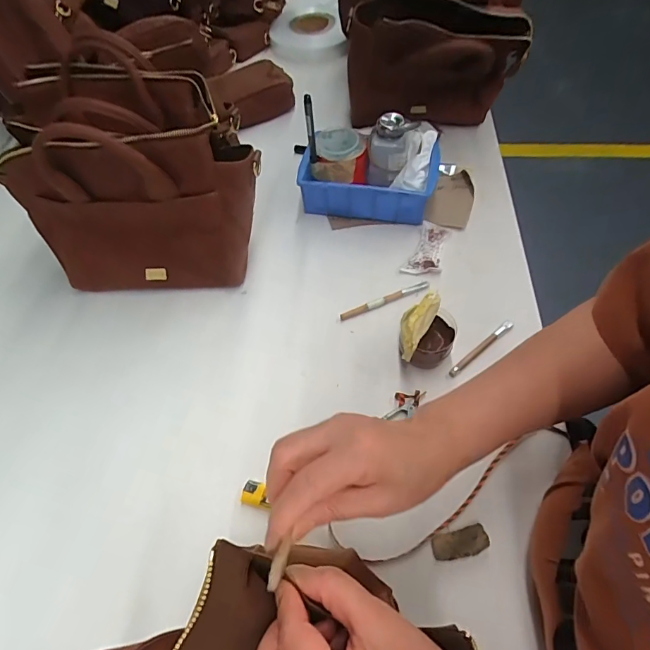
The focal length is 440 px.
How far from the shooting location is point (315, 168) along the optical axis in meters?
0.652

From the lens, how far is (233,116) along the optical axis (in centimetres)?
58.0

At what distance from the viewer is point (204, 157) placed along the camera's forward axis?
48.1 cm

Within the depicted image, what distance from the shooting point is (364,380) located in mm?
516

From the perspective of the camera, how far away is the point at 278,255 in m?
0.647

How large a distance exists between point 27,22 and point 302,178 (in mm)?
524

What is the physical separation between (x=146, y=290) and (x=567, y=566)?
561 mm

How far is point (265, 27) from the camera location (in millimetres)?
975

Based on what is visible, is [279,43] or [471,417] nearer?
[471,417]

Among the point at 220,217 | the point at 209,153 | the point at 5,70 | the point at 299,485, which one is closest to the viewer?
the point at 299,485

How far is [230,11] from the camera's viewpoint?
0.962 m

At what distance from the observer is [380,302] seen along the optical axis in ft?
1.904

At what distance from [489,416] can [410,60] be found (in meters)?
0.596

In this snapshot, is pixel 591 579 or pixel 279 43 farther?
pixel 279 43

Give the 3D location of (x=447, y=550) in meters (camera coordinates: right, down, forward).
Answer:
(0.114, 0.210, 0.407)

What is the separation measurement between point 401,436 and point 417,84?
0.680 metres

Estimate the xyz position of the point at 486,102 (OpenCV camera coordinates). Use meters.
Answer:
(0.281, -0.386, 0.760)

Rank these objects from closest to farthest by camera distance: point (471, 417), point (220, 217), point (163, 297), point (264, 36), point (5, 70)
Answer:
point (471, 417)
point (220, 217)
point (163, 297)
point (5, 70)
point (264, 36)

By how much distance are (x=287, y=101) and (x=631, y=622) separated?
90.5 cm

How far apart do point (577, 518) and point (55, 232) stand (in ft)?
2.112

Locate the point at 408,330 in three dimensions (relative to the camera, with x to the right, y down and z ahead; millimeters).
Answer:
(93, 7, 486)

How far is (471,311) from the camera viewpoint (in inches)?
23.15

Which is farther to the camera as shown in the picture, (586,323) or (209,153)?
(209,153)
